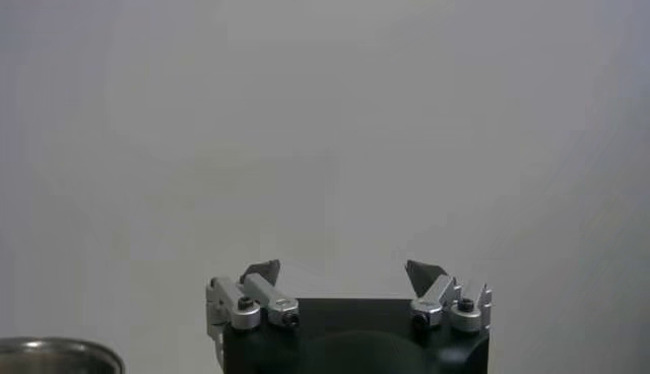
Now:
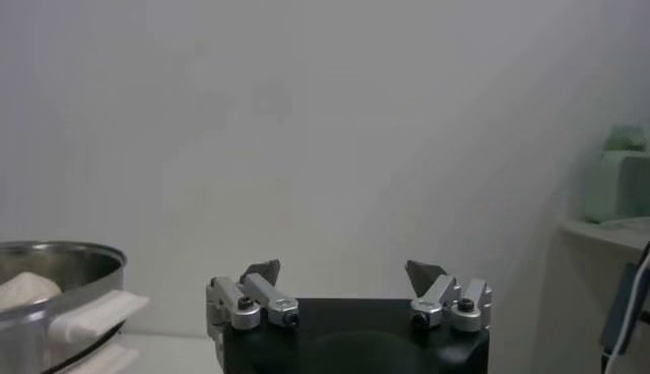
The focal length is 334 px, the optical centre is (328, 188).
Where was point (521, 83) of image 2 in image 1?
[625, 170]
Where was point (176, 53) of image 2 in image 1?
[217, 129]
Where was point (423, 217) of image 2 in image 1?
[494, 332]
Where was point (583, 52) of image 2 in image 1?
out of view
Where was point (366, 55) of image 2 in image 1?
[424, 134]
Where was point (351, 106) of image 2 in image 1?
[406, 191]
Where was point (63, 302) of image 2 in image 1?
out of view
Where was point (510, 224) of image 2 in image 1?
[620, 352]
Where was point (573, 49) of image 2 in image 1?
out of view
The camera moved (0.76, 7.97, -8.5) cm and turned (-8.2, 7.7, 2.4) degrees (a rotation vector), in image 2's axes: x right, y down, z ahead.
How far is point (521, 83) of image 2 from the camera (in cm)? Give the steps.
Match in image 1: (625, 170)
Lens distortion: small
Corrected for the turn = (625, 170) rotated by (8.2, -7.7, -2.4) degrees = (556, 115)
Parallax in x = 556 - 521 = 35 px
Pixels from centre = 556 - 328 = 228 px
Depth = (focal length * move right - pixels from centre * move ahead) / parallax = (334 * 0.76 - 228 * (-8.5)) / 35 = (253.84 - (-1938)) / 35 = 2191.84 / 35 = 62.6 cm
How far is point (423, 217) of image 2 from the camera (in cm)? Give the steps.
Match in image 1: (494, 332)
Lens distortion: small
Corrected for the turn = (494, 332) rotated by (8.2, -7.7, -2.4) degrees = (439, 267)
Parallax in y = 267 - 217 = 50 px
Pixels from centre = 267 - 188 = 79 px
Depth = (focal length * move down - pixels from centre * move ahead) / parallax = (334 * 7.97 - 79 * (-8.5)) / 50 = (2661.98 - (-671.5)) / 50 = 3333.48 / 50 = 66.7 cm
